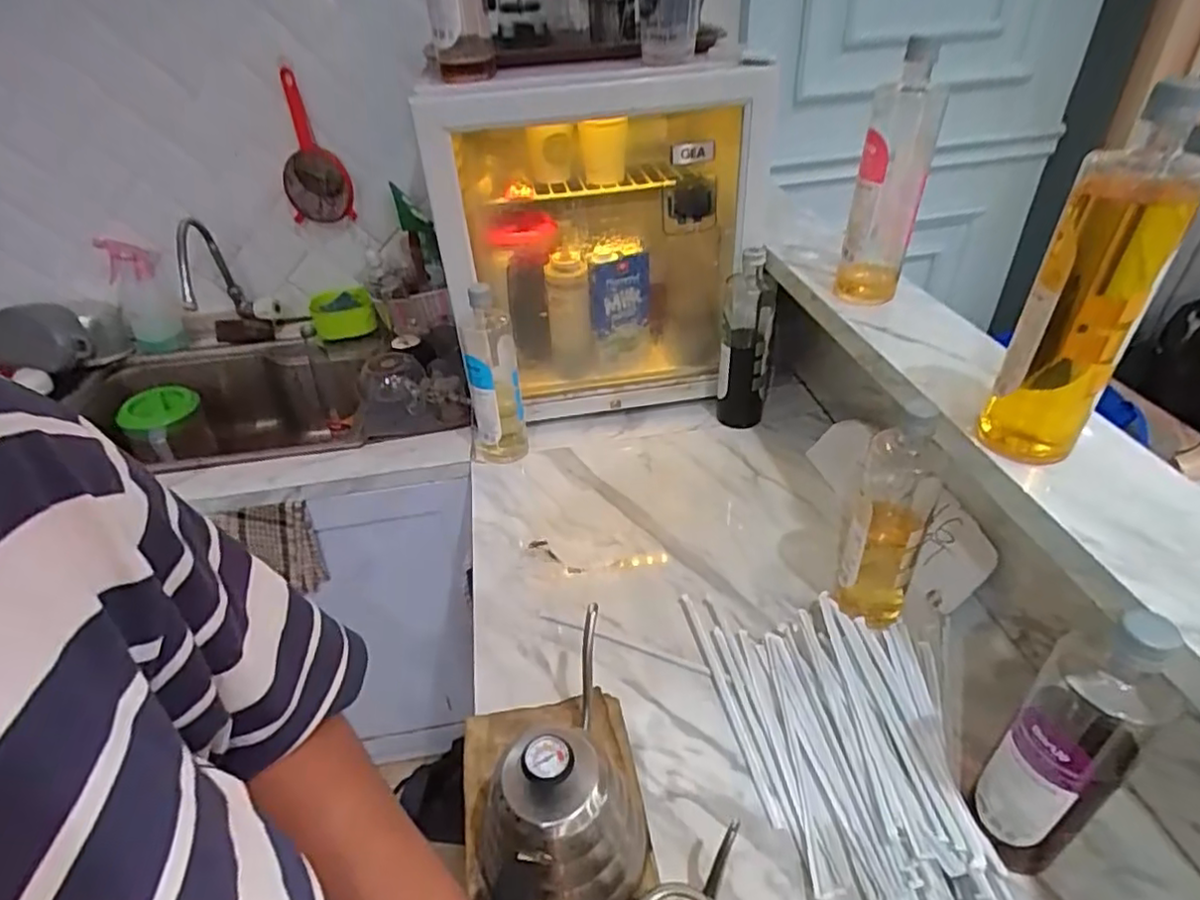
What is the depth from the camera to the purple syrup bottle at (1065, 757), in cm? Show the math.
Opposite edges: (1168, 619), (991, 839)
Actual size parallel to the image plane ≈ 20.0 cm
Size in the image = sqrt((1168 - 991)^2 + (839 - 619)^2) = 282 px
Focal length ≈ 650 px
Depth = focal length * actual size / size in the image = 650 * 20.0 / 282 = 46.1 cm
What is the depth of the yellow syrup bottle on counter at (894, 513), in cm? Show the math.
Opposite edges: (924, 400), (854, 618)
Actual size parallel to the image plane ≈ 23.2 cm
Size in the image = sqrt((924 - 854)^2 + (618 - 400)^2) = 229 px
Depth = focal length * actual size / size in the image = 650 * 23.2 / 229 = 65.9 cm
